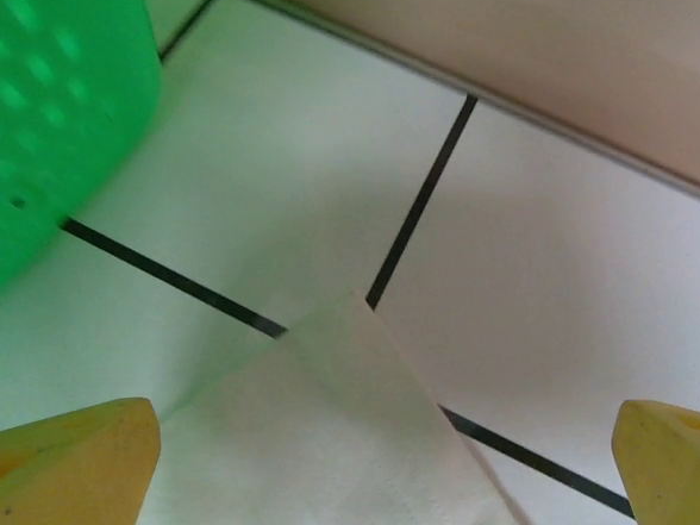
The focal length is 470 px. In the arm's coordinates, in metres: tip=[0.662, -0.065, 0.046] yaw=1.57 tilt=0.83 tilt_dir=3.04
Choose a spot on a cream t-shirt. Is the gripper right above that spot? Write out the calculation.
Cream t-shirt: at (339, 439)
Where the gripper would land: (371, 424)
Gap right in the picture ≈ -0.008 m
Gap up in the picture ≈ -0.004 m
Picture right, in the arm's axes = (cos(yaw), sin(yaw)) = (cos(1.57), sin(1.57)) = (0.001, 1.000)
Picture up, in the arm's axes = (-sin(yaw), cos(yaw)) = (-1.000, 0.001)
Move = gap right * picture right + gap up * picture up = -0.008 * (0.001, 1.000) + (-0.004) * (-1.000, 0.001) = (0.004, -0.008) m
Target = tip + move = (0.662, -0.065) + (0.004, -0.008) = (0.666, -0.073) m
Length of the move = sqrt(0.004^2 + (-0.008)^2) = 0.009 m
Lined up (within 0.02 m)? 0.009 < 0.02, so yes
